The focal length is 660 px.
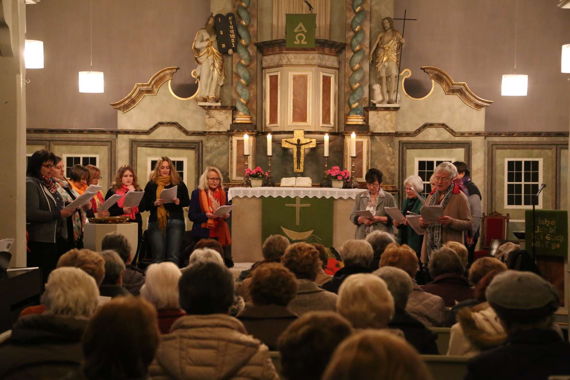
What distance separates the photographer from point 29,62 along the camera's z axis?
1134cm

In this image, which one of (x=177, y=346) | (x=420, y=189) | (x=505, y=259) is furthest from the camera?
(x=420, y=189)

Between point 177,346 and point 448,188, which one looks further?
point 448,188

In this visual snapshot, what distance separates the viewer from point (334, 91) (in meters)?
12.7

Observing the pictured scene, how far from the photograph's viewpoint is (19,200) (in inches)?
217

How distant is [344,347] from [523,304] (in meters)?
1.24

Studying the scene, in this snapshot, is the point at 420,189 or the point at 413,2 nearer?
the point at 420,189

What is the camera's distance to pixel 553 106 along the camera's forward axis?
14.0 m

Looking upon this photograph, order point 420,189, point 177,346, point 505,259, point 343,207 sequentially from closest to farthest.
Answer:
1. point 177,346
2. point 505,259
3. point 420,189
4. point 343,207

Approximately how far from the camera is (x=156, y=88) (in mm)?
13023

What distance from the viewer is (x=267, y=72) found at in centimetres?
1278

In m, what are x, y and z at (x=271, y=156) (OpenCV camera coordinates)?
(-0.26, -0.66, 13.08)

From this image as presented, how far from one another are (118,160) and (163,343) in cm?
1109

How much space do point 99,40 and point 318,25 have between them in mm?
4785

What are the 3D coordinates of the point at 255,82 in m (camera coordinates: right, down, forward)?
(-0.58, -2.13, 13.05)

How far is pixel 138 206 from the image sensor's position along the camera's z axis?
26.3 ft

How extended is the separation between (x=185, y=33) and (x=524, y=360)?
508 inches

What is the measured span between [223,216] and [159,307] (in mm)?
4478

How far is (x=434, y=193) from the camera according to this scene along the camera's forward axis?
6.55 metres

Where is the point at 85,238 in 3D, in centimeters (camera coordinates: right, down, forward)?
(-200, 48, 662)

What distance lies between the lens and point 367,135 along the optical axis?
12.7 m

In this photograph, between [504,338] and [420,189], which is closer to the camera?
[504,338]

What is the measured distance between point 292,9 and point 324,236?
5.03m
